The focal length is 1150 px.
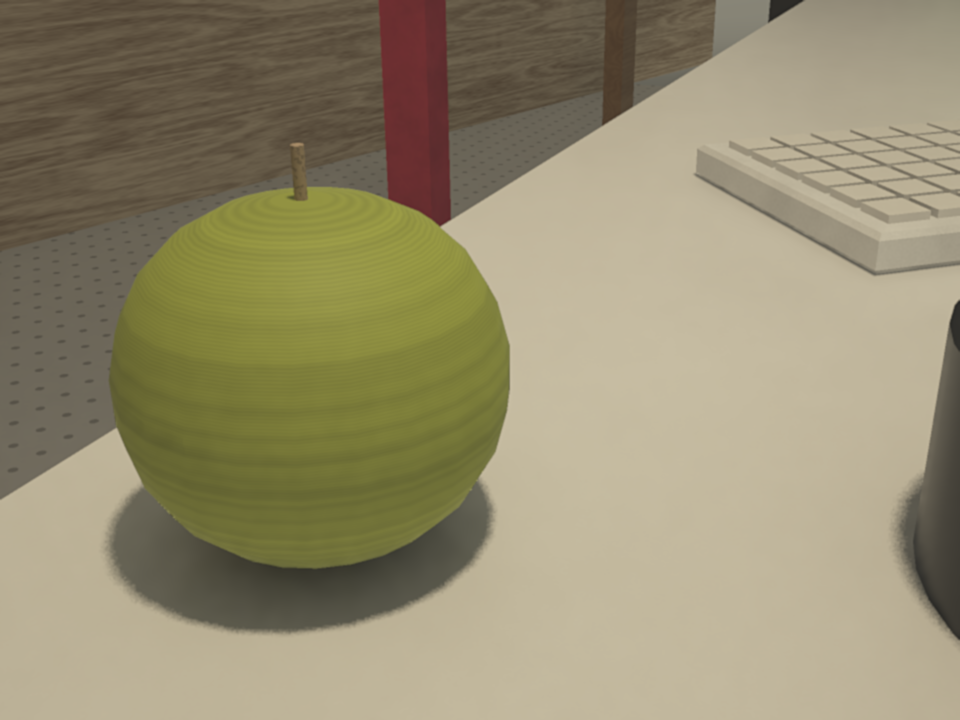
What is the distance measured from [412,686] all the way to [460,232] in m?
0.249

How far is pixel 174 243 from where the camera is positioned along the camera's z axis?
20.9 centimetres

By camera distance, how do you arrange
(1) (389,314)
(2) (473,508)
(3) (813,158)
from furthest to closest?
(3) (813,158), (2) (473,508), (1) (389,314)

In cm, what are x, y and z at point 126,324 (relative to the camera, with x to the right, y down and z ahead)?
(-6.3, -0.6, 20.7)

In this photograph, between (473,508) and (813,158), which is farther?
(813,158)

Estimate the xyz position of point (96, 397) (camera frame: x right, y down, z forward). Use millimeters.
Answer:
(-673, 66, 2020)

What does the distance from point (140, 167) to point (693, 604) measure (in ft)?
9.753

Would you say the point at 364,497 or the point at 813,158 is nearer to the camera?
the point at 364,497

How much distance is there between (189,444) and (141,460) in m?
0.016

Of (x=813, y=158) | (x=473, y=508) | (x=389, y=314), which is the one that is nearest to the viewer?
(x=389, y=314)

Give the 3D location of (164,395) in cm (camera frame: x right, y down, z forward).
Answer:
(-5.4, 0.6, 19.5)

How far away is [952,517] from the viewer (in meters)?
0.205

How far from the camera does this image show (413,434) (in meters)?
0.196

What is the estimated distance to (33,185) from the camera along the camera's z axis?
2781 mm

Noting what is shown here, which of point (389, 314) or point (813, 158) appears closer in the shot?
point (389, 314)

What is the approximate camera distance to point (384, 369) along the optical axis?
0.632ft

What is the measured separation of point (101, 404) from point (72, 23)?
120.0 cm

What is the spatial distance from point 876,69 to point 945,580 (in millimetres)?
567

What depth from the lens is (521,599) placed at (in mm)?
218

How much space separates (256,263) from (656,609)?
0.317 ft

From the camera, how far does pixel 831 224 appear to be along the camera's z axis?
0.395 meters

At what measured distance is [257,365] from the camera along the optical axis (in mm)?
189

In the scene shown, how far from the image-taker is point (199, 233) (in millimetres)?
207
